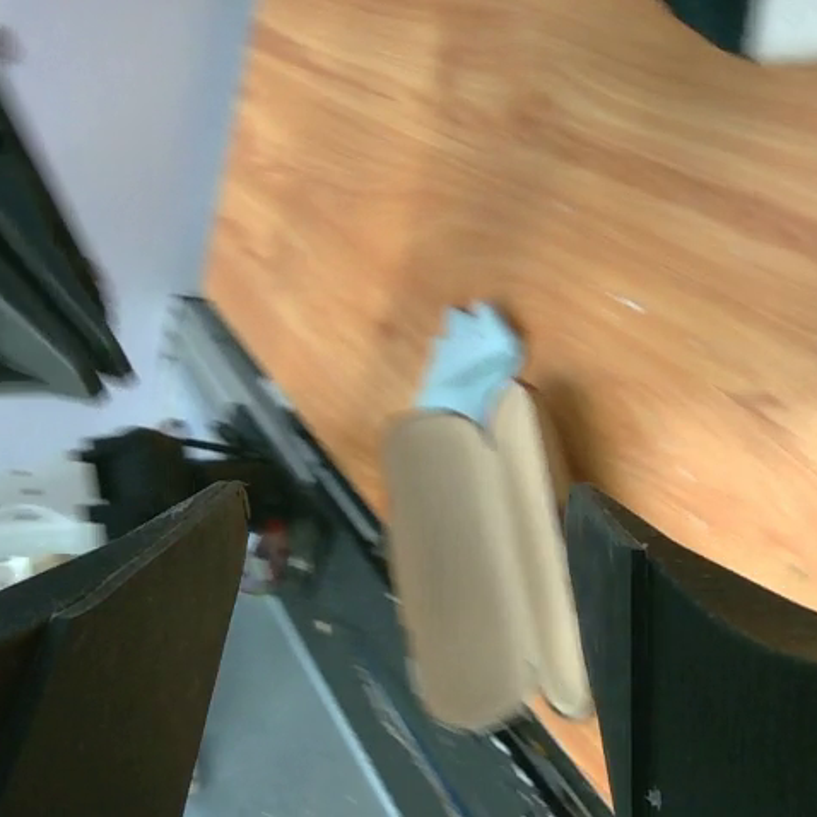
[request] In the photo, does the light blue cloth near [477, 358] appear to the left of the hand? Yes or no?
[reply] No
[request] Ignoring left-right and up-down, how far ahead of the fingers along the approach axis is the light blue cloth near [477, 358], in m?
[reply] Around 0.20 metres
